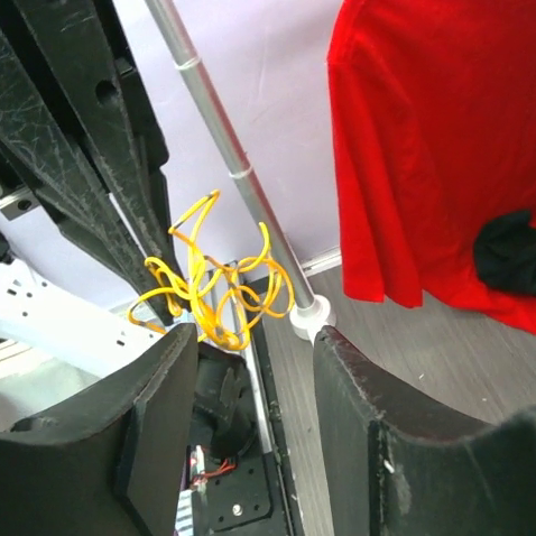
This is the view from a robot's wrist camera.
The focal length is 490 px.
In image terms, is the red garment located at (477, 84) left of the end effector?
no

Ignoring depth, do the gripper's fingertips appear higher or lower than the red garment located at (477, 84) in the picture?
Lower.

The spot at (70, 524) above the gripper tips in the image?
No.

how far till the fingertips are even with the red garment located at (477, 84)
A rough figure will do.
Approximately 32cm.

